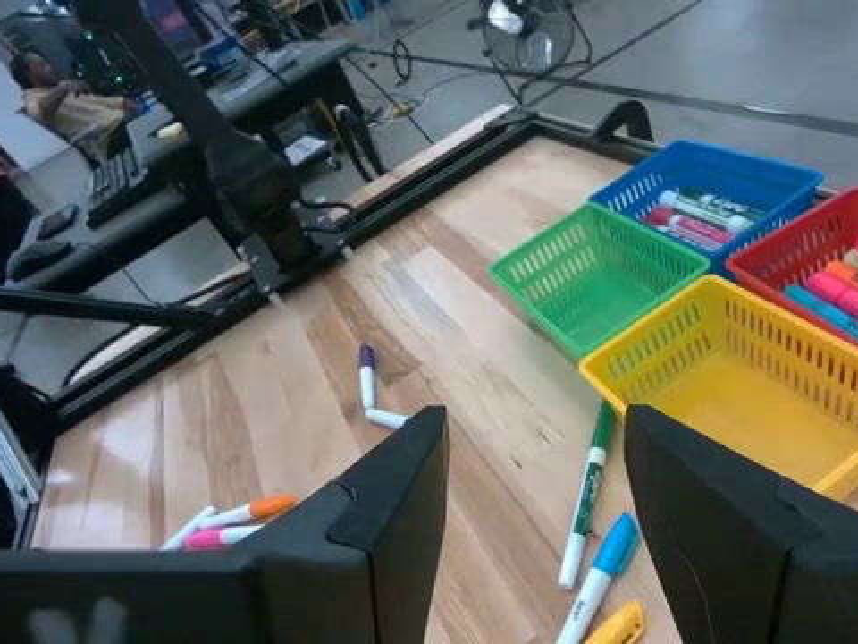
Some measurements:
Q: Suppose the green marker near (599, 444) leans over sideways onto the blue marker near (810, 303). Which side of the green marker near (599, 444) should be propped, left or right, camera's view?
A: Right.
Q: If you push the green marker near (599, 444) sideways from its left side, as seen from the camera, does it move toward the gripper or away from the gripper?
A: Away from the gripper.
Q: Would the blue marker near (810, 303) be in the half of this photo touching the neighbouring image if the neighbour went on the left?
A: No.
